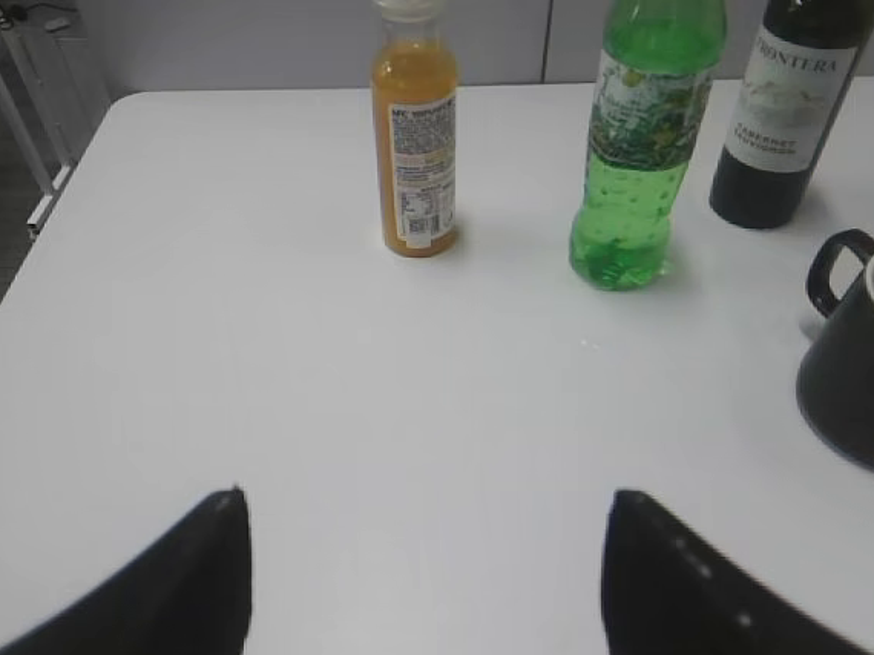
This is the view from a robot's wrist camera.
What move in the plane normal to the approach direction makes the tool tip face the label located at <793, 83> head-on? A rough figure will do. right: 0.22 m / up: 0.06 m
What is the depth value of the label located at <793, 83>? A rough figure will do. approx. 0.44 m
